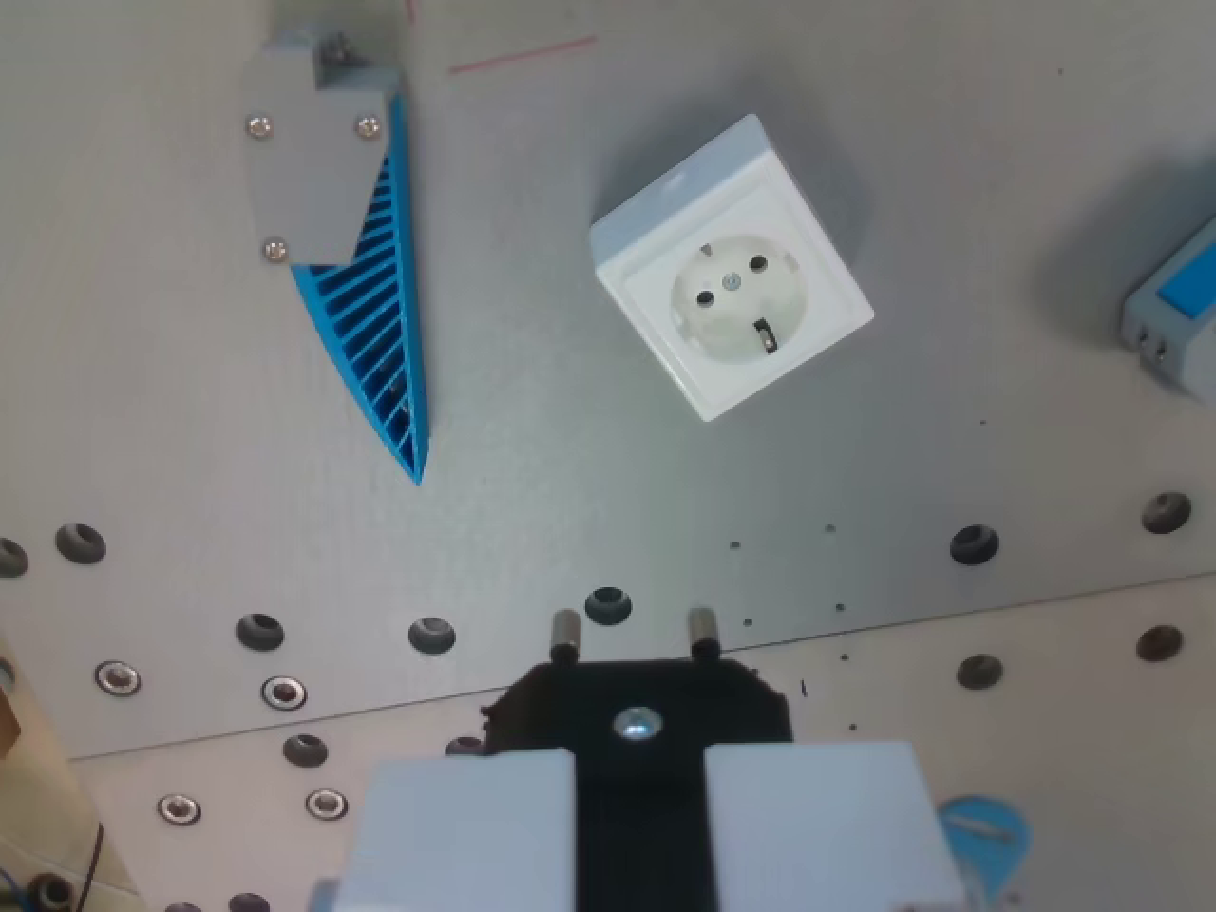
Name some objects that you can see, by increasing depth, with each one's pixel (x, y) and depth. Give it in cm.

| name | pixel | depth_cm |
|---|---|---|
| white power socket | [722, 266] | 34.4 |
| blue round plastic object | [988, 840] | 50.7 |

